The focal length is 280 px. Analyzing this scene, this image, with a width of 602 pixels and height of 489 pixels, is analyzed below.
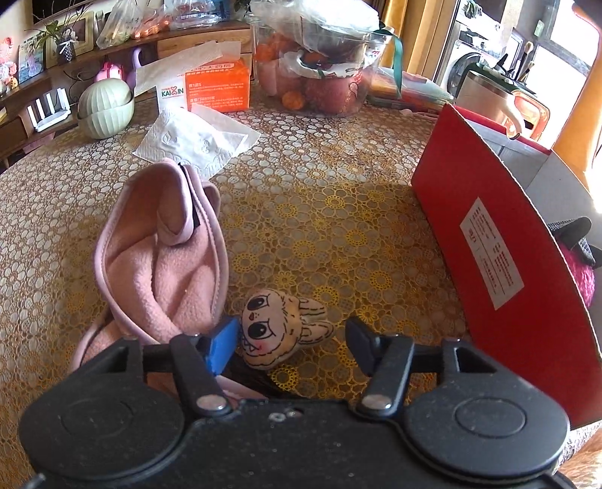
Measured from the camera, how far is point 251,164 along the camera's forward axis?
27.6 cm

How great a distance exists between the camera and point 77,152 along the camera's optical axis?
278 mm

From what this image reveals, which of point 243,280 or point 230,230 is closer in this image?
point 243,280

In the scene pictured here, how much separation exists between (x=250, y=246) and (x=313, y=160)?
135 mm

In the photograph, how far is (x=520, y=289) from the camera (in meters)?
0.132

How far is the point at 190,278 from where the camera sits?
16.6 centimetres

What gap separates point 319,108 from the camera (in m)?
0.358

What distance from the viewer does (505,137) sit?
0.217 metres

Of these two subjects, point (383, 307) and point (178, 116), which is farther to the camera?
point (178, 116)

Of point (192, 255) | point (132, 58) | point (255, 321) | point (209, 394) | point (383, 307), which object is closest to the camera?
point (209, 394)

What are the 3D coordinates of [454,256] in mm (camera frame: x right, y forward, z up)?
(131, 205, 0)

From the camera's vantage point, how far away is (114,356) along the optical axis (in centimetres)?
7.5

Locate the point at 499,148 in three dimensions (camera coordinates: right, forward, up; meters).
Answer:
(0.224, 0.231, 0.119)

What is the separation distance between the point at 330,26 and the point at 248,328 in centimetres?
32.5

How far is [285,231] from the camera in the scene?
0.743 feet

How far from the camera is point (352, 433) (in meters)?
0.050

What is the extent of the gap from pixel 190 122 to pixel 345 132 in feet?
0.647

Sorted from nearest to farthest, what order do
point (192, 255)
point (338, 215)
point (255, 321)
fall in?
point (255, 321), point (192, 255), point (338, 215)

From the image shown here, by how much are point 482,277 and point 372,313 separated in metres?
0.087

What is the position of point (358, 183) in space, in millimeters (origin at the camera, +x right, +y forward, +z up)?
(64, 276, 74)

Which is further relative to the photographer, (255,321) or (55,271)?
(55,271)

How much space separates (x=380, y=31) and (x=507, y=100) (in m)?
0.211

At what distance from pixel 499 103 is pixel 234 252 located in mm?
413
